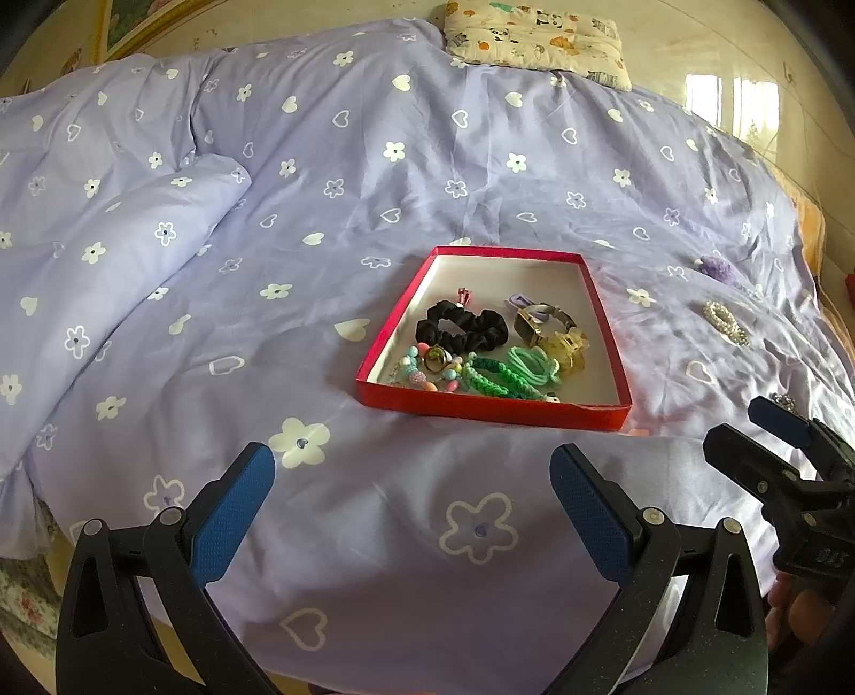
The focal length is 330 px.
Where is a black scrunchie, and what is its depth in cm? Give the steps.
Pixel: (485, 334)
Endpoints: (420, 320), (507, 339)
Span in the image = √((507 − 420)² + (339 − 320)²) = 89 px
True span ≈ 8.5 cm
Depth = focal length × true span ÷ span in the image = 330 × 8.5 ÷ 89 = 31.5 cm
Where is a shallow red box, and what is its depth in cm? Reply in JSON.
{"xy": [556, 278], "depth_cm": 40.2}
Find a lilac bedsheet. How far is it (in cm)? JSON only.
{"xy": [215, 228], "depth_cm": 57.4}
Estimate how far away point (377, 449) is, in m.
0.219
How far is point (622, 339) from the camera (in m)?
0.297
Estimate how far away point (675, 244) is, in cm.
47.9
